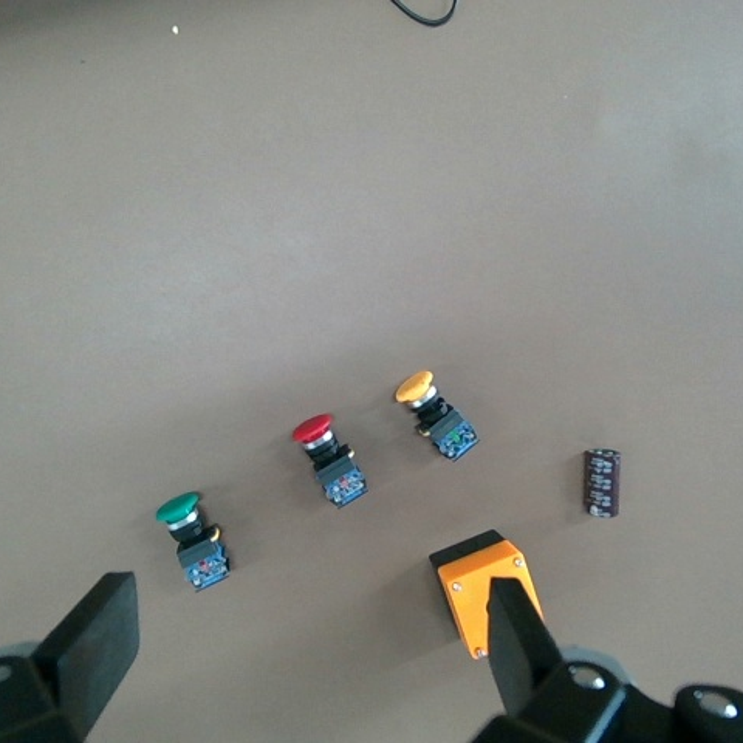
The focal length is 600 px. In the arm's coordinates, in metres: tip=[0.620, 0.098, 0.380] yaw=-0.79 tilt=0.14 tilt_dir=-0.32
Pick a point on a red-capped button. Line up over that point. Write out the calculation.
Red-capped button: pixel (311, 429)
Where the gripper would land: (289, 418)
Gap right in the image ≈ 0.018 m
Gap up in the image ≈ -0.007 m
Image right, in the arm's axes = (cos(yaw), sin(yaw)) = (cos(-0.79), sin(-0.79)) = (0.704, -0.710)
Image up, in the arm's axes = (-sin(yaw), cos(yaw)) = (0.710, 0.704)
Move = gap right · image right + gap up · image up = 0.018 · (0.704, -0.710) + (-0.007) · (0.710, 0.704) = (0.008, -0.018) m
Target = tip + move = (0.620, 0.098) + (0.008, -0.018) = (0.628, 0.080) m
Distance to move = √(0.008² + (-0.018)²) = 0.01970 m
Lined up to begin with (within 0.02 m)? 0.01970 < 0.02, so yes
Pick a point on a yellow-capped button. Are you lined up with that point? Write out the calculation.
Yellow-capped button: pixel (418, 386)
Where the gripper would land: (289, 418)
Gap right in the image ≈ 0.113 m
Gap up in the image ≈ 0.029 m
Image right, in the arm's axes = (cos(yaw), sin(yaw)) = (cos(-0.79), sin(-0.79)) = (0.704, -0.710)
Image up, in the arm's axes = (-sin(yaw), cos(yaw)) = (0.710, 0.704)
Move = gap right · image right + gap up · image up = 0.113 · (0.704, -0.710) + 0.029 · (0.710, 0.704) = (0.100, -0.060) m
Target = tip + move = (0.620, 0.098) + (0.100, -0.060) = (0.720, 0.038) m
Distance to move = √(0.100² + (-0.060)²) = 0.117 m
Lined up (within 0.02 m)? 0.117 ≥ 0.02, so no
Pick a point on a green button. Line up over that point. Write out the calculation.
Green button: pixel (180, 506)
Where the gripper would land: (289, 418)
Gap right in the image ≈ -0.096 m
Gap up in the image ≈ -0.070 m
Image right, in the arm's axes = (cos(yaw), sin(yaw)) = (cos(-0.79), sin(-0.79)) = (0.704, -0.710)
Image up, in the arm's axes = (-sin(yaw), cos(yaw)) = (0.710, 0.704)
Move = gap right · image right + gap up · image up = -0.096 · (0.704, -0.710) + (-0.070) · (0.710, 0.704) = (-0.117, 0.019) m
Target = tip + move = (0.620, 0.098) + (-0.117, 0.019) = (0.503, 0.117) m
Distance to move = √((-0.117)² + 0.019²) = 0.119 m
Lined up to begin with (within 0.02 m)? 0.119 ≥ 0.02, so no
